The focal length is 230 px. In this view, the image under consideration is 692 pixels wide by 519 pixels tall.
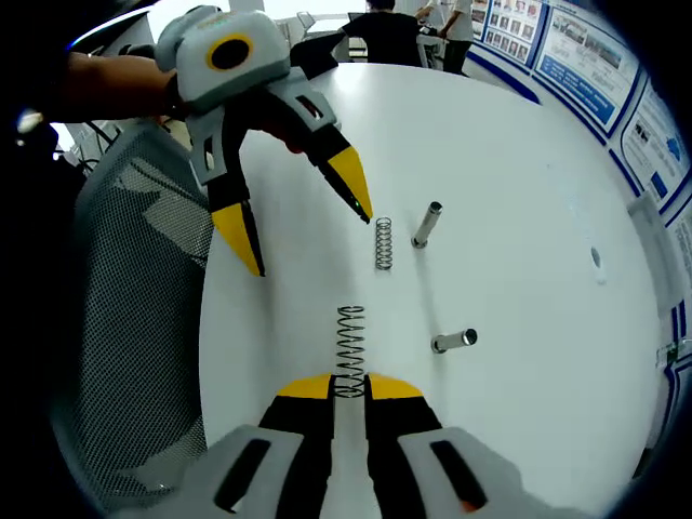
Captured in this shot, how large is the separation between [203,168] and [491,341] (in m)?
0.276

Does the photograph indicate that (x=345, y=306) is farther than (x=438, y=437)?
Yes

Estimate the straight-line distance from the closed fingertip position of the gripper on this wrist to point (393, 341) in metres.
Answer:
0.069

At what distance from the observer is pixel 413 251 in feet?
0.724

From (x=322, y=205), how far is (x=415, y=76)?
0.537 m

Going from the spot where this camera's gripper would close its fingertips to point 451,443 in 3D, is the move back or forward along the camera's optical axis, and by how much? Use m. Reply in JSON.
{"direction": "back", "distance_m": 0.079}

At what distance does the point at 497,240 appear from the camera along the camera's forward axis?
22.8cm

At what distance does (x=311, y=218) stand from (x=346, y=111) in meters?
0.242

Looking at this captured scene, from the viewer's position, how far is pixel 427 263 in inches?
8.49

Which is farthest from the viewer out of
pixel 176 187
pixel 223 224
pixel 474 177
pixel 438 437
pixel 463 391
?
pixel 474 177

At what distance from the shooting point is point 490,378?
168 millimetres

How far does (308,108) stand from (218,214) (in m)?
0.095

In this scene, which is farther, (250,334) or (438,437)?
(250,334)

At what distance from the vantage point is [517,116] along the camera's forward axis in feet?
1.296

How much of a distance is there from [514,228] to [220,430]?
0.400 meters

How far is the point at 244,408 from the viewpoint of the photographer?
0.523ft

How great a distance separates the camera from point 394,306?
19.9cm

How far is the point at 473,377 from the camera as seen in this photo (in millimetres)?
170

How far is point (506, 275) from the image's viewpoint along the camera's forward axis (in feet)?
0.690

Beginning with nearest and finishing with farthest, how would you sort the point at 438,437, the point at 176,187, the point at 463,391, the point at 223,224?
the point at 438,437 < the point at 223,224 < the point at 463,391 < the point at 176,187

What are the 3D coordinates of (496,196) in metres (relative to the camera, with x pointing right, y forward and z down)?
(0.201, 0.256, -0.097)

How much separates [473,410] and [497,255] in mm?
166

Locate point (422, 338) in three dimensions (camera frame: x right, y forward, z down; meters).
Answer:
(0.063, 0.186, 0.063)

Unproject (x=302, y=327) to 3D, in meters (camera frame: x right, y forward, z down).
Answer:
(-0.042, 0.191, 0.052)

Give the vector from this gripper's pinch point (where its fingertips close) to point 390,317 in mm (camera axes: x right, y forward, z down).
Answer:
(31, 69, -18)

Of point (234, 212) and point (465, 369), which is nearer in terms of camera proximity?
point (234, 212)

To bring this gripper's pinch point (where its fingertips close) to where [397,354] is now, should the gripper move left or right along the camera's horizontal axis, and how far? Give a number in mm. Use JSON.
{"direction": "right", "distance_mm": 36}
